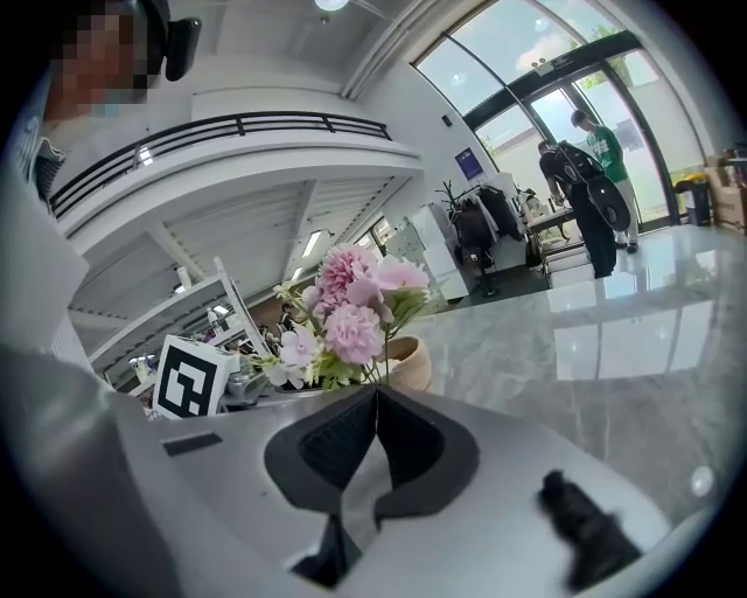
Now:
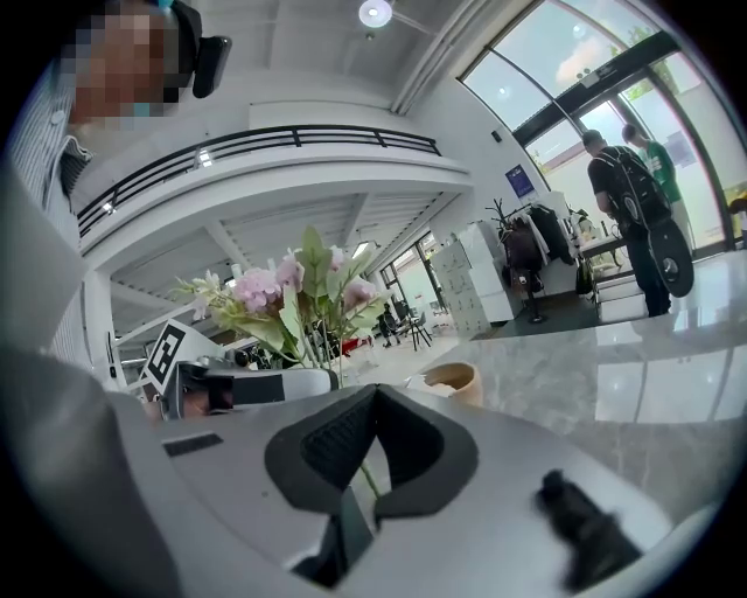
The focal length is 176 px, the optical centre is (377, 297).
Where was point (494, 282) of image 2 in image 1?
[447, 261]
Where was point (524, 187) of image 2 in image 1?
[473, 169]
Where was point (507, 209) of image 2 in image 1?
[456, 191]
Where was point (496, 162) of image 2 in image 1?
[446, 146]
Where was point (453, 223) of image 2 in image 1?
[405, 207]
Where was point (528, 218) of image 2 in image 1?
[477, 199]
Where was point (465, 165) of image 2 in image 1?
[415, 149]
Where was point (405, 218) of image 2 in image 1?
[357, 205]
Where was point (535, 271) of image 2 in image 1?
[485, 248]
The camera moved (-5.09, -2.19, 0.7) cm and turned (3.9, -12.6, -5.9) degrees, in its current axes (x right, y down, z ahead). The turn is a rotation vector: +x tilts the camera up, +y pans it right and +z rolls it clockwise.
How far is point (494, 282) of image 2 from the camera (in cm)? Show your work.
Same point in image 1: (447, 261)
Lens distortion: too large to triangulate
Estimated depth ≈ 254.3 cm
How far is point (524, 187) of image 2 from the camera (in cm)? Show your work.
Same point in image 1: (473, 169)
Lens distortion: too large to triangulate
Estimated depth ≈ 193.3 cm
